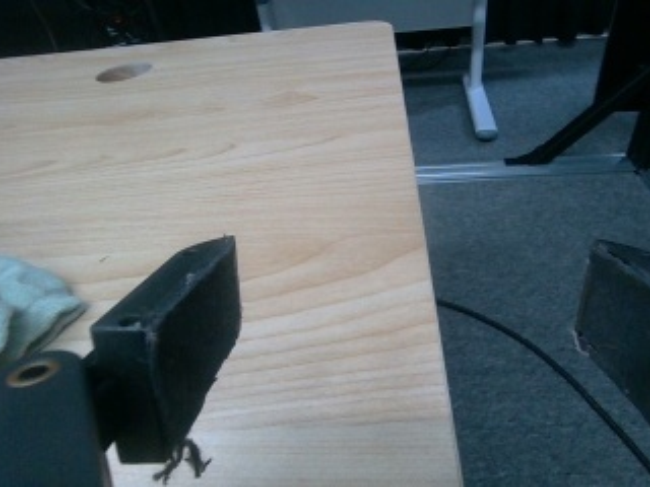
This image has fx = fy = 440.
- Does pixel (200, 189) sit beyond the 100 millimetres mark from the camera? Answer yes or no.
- yes
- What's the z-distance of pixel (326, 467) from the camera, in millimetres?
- 123 millimetres
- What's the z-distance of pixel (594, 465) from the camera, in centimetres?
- 64.6 centimetres
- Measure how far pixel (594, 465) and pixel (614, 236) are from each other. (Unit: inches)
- 22.8 inches
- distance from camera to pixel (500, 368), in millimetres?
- 797 millimetres
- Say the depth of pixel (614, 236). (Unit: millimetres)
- 1001 millimetres
